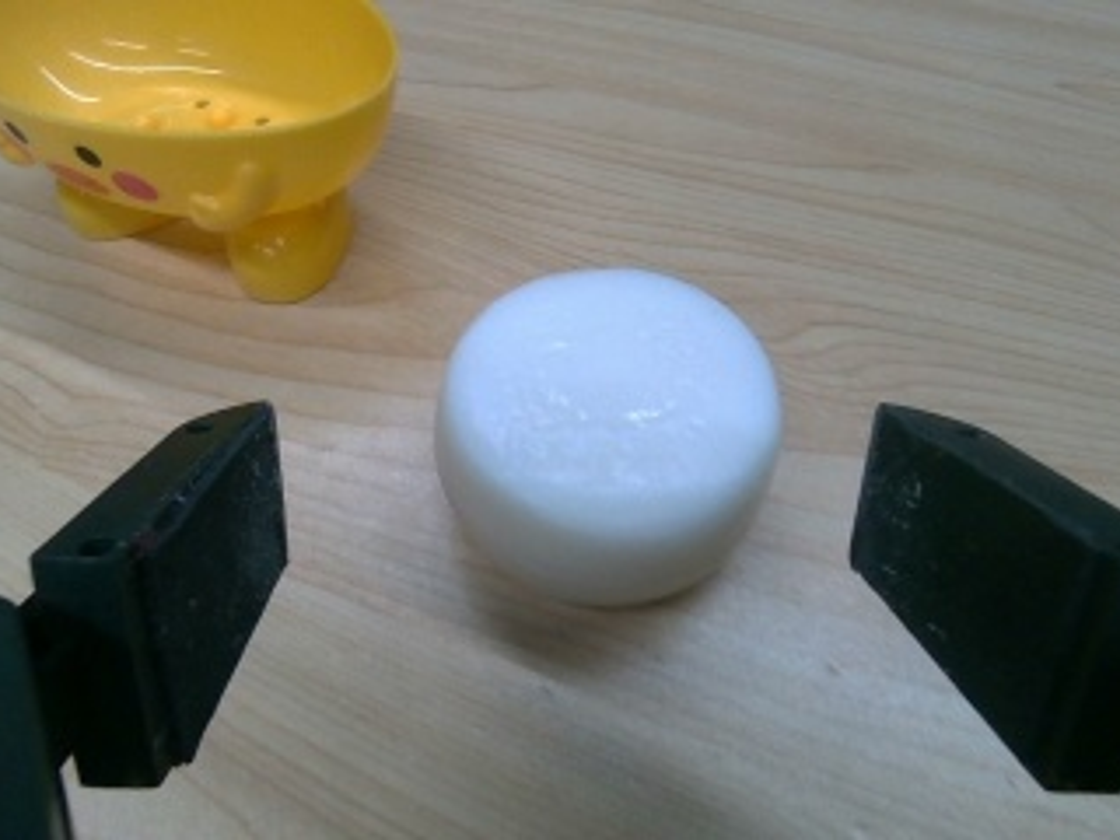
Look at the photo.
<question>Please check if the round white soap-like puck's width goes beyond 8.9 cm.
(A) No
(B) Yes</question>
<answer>A</answer>
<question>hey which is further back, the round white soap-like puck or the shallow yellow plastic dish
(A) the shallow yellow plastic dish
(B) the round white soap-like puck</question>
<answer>A</answer>
